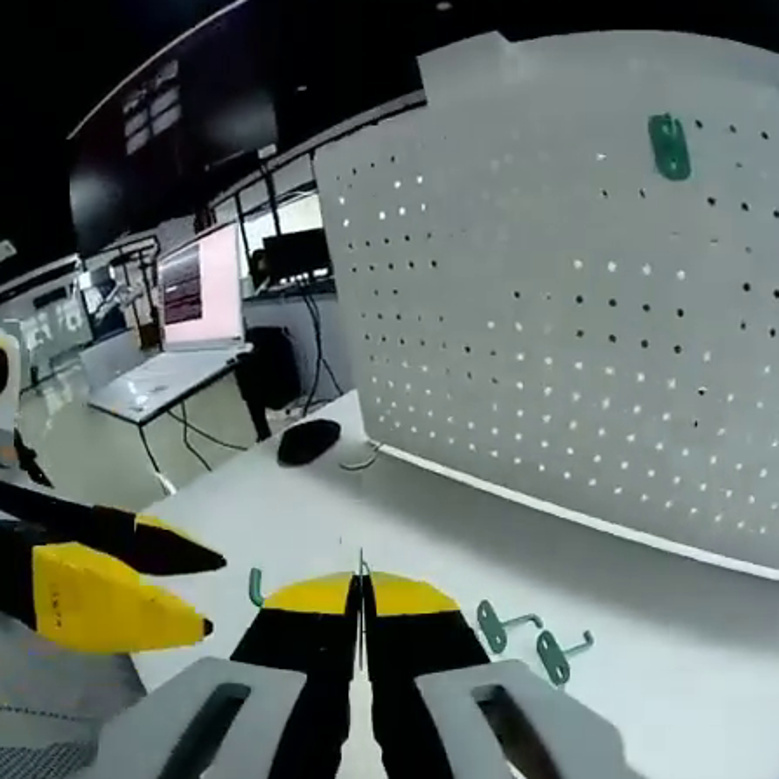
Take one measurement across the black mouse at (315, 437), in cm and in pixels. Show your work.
True size ≈ 9.8 cm
Edge pixels: (278, 456), (339, 425)
Size in pixels = √((339 − 278)² + (456 − 425)²) = 68 px
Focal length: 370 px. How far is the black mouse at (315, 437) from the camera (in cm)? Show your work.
Depth = focal length × true size ÷ size in pixels = 370 × 9.8 ÷ 68 = 53.3 cm
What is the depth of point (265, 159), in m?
0.44
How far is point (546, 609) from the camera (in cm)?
22.2
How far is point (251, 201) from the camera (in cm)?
504.3
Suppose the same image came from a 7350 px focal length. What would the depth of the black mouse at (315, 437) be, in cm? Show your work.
Depth = focal length × true size ÷ size in pixels = 7350 × 9.8 ÷ 68 = 1059.3 cm
